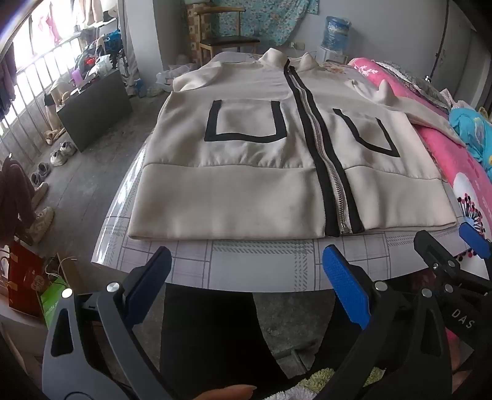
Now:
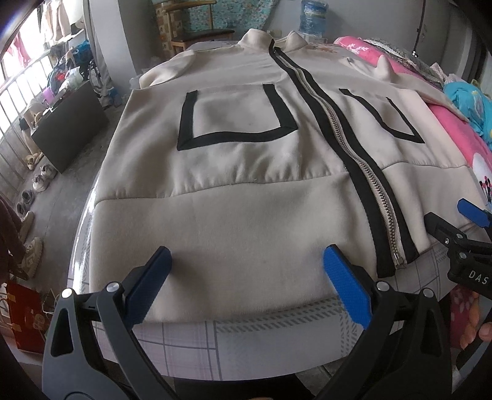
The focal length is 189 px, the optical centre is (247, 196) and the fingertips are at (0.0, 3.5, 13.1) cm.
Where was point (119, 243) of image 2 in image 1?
[160, 189]
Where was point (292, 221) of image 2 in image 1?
[270, 190]
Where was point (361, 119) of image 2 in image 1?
[340, 133]
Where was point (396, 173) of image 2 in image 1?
[355, 172]
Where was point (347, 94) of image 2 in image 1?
[337, 113]
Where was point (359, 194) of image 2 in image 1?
[319, 182]
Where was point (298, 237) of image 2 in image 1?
[272, 200]
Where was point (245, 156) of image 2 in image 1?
[248, 150]
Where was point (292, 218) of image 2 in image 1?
[271, 188]
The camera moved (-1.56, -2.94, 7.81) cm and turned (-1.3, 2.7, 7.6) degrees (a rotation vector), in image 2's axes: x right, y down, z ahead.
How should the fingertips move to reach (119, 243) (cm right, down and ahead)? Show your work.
Same point in image 1: (160, 189)
Lens distortion: too large to triangulate
Depth ≈ 10.1 cm
Right of the camera ≈ -8.4 cm
Down from the camera ≈ 3.1 cm
From the fingertips = (right, down, depth) − fingertips = (-8.4, 3.1, 10.1) − (0.0, 3.5, 13.1) = (-8.4, -0.4, -3.0) cm
Would the fingertips close on that exact spot? no
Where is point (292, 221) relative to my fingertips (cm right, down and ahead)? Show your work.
Same point in image 1: (270, 190)
Lens distortion: small
Corrected for the turn = (270, 190) rotated by (1.3, -2.7, -7.6) degrees = (260, 183)
Disparity in y = 183 − 221 = -38 px
Pixels from centre = 183 − 196 = -13 px
Depth = (focal length × move down − pixels from centre × move ahead) ÷ disparity = (189 × (-2.94) − (-13) × 7.81) ÷ (-38) = (-555.66 − (-101.53)) ÷ (-38) = -454.13 ÷ (-38) = 12.0 cm
Right of the camera = (x − centre x) × depth ÷ focal length = (292 − 247) × 12.0 ÷ 189 = 2.9 cm
Down from the camera = (y − centre y) × depth ÷ focal length = (221 − 196) × 12.0 ÷ 189 = 1.6 cm
From the fingertips = (right, down, depth) − fingertips = (2.9, 1.6, 12.0) − (0.0, 3.5, 13.1) = (2.9, -1.9, -1.1) cm
Would the fingertips close on that exact spot? no
